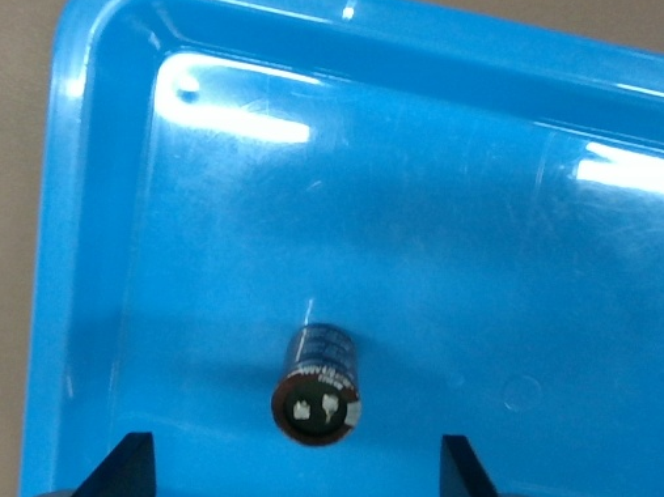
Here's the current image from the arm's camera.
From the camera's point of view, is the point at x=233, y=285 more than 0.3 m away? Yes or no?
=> no
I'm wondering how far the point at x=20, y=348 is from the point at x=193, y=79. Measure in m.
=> Straight-line distance, the point at x=193, y=79 to the point at x=20, y=348: 0.138 m.
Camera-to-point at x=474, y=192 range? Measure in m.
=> The range from the camera to the point at x=474, y=192 is 0.200 m.
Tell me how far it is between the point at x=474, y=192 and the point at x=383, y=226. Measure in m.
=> The real-world distance between the point at x=474, y=192 and the point at x=383, y=226 is approximately 0.038 m.
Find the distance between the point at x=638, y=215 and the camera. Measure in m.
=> In this image, the depth of the point at x=638, y=215 is roughly 0.200 m.
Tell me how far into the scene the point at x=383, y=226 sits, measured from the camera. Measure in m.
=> Seen from the camera, the point at x=383, y=226 lies at a depth of 0.203 m.
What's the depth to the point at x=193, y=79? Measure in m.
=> From where the picture was taken, the point at x=193, y=79 is about 0.194 m away.
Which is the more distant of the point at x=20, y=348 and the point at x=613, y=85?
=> Of the point at x=20, y=348 and the point at x=613, y=85, the one with the larger depth is the point at x=20, y=348.
